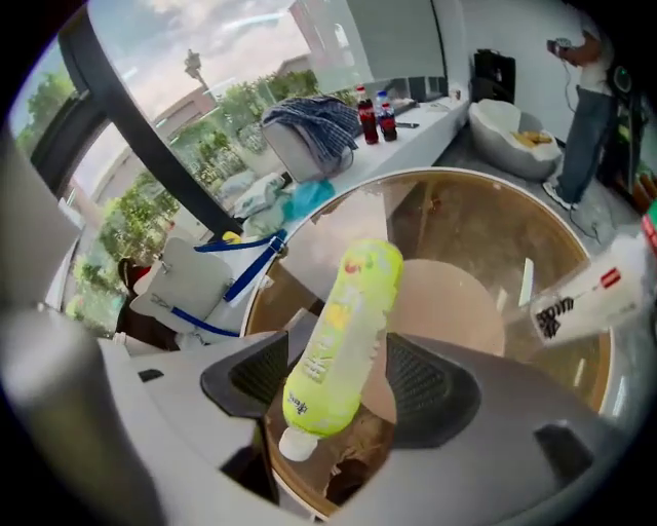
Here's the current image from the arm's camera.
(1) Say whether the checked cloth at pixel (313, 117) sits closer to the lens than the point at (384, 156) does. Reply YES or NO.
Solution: YES.
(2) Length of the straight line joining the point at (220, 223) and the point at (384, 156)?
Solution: 61.0 cm.
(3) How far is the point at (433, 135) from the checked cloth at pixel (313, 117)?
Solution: 78.0 cm.
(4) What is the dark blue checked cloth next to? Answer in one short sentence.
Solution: It is next to the bottles with red labels by the window.
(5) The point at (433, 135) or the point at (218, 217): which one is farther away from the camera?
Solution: The point at (433, 135).
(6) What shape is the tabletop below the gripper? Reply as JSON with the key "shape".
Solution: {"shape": "round"}
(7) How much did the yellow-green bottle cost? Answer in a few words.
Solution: Can't tell from the photo.
